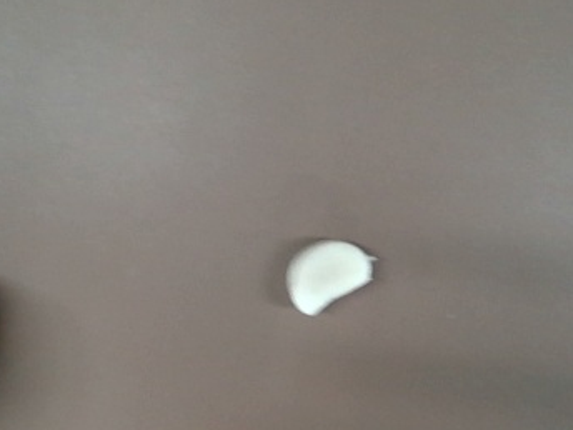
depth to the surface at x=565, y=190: 50.4 cm
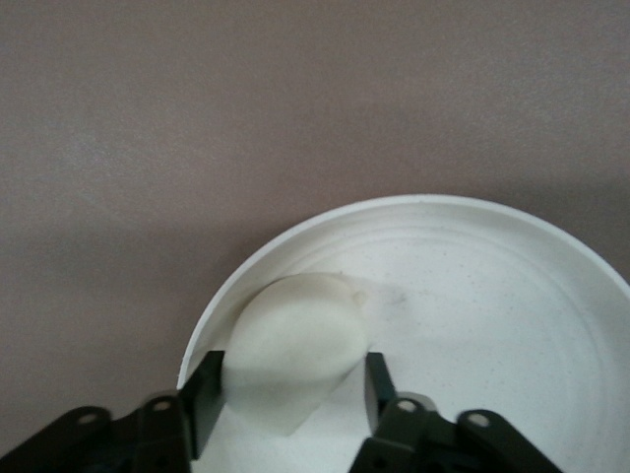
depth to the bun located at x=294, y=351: 13.9 cm
